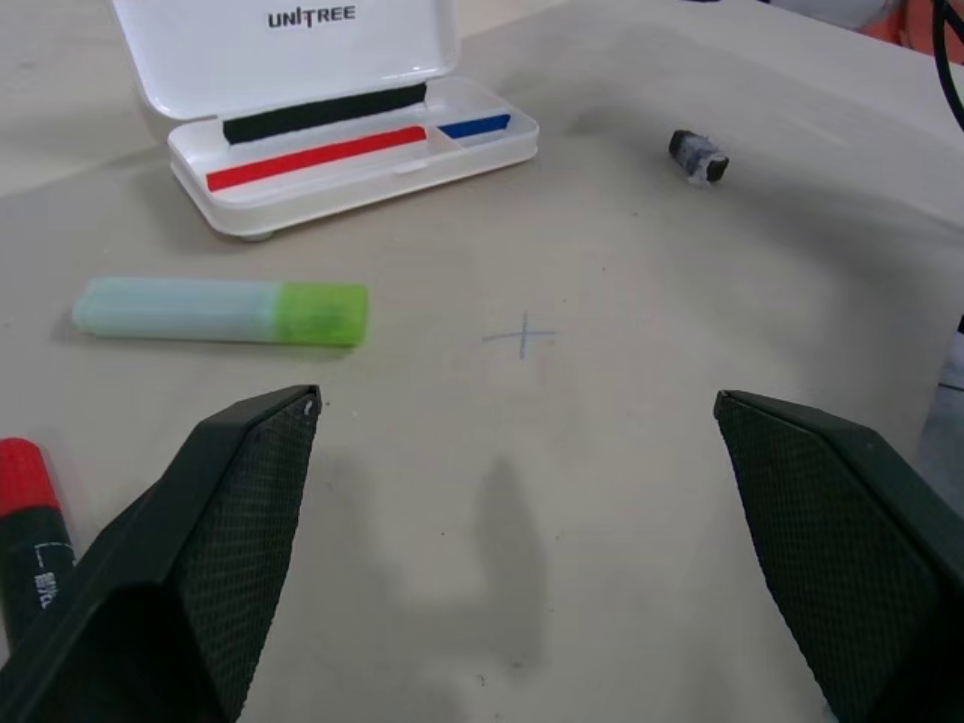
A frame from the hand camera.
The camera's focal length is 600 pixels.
Q: If you push the green-capped highlighter located at (199, 309) toward the centre of the photo, on which side of it are you, left or right?
A: left
Q: From the camera's view, would pushing the black-barrelled red-capped marker located at (38, 558) on its left side make it slide toward the green-capped highlighter located at (199, 309)?
A: yes
Q: With y measured upward from the image's bottom edge, is the y of the green-capped highlighter located at (199, 309) less than the y of the black-barrelled red-capped marker located at (38, 558)?
A: no
Q: Which side, right or left, should the arm veer to avoid clipping the black-barrelled red-capped marker located at (38, 558)?
A: right
